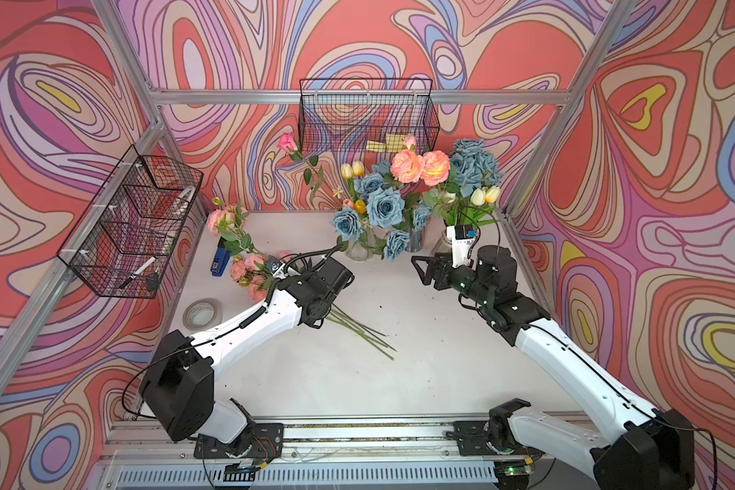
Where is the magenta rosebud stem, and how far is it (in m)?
(288, 143), 0.836 m
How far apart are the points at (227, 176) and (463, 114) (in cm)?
81.4
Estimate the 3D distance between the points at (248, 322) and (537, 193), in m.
1.06
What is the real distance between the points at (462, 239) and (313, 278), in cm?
32.2
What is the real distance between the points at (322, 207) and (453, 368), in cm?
73.3
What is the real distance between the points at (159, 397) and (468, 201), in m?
0.78
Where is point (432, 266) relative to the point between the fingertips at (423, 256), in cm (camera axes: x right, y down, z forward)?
-0.6, 1.7, -9.8
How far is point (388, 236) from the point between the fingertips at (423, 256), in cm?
10.3
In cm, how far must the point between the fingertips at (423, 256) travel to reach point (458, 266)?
11.0
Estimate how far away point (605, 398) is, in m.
0.43
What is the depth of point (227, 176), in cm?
113.5
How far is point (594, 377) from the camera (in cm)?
46.0
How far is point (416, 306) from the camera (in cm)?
97.7
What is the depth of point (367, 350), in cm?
89.7
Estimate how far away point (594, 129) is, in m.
0.86
